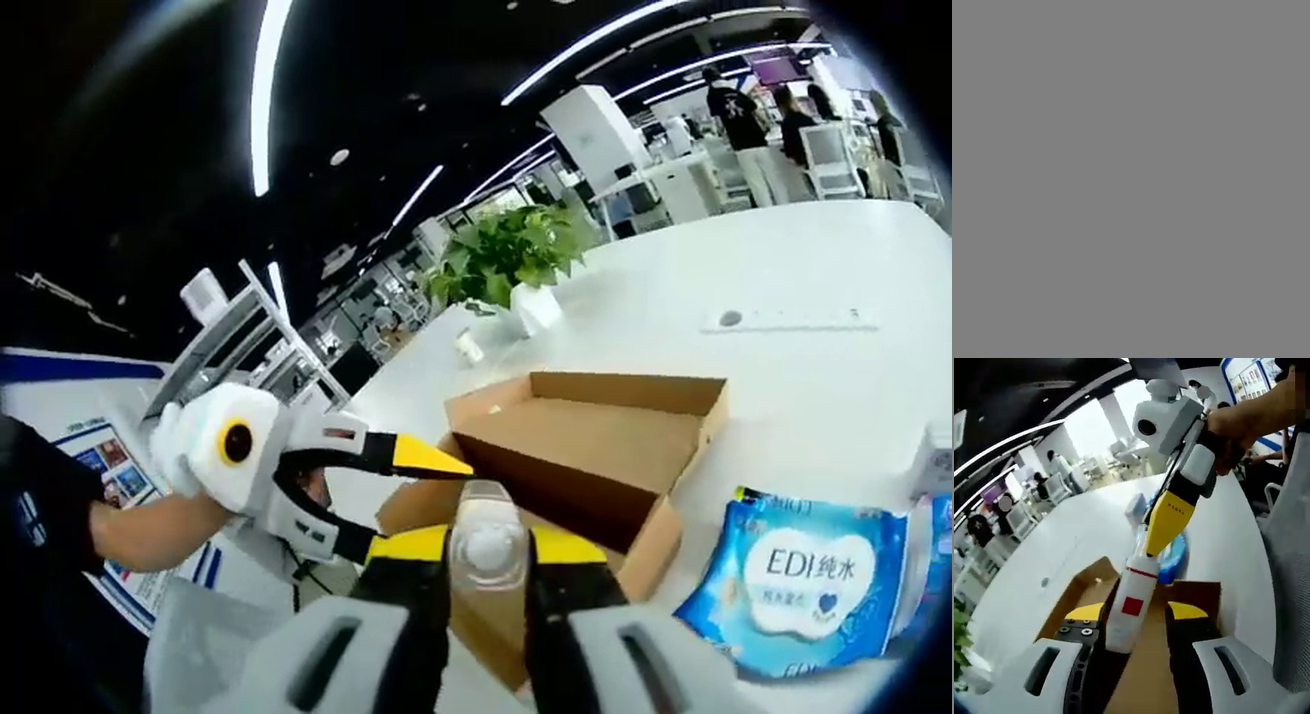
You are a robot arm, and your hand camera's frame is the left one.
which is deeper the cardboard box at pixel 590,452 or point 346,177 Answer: point 346,177
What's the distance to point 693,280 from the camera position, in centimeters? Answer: 48.3 centimeters
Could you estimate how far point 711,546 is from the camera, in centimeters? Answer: 18.1 centimeters
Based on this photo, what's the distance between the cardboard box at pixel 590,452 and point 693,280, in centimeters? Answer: 45.8 centimeters
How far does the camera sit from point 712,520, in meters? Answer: 0.197 meters
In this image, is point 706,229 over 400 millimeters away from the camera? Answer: yes
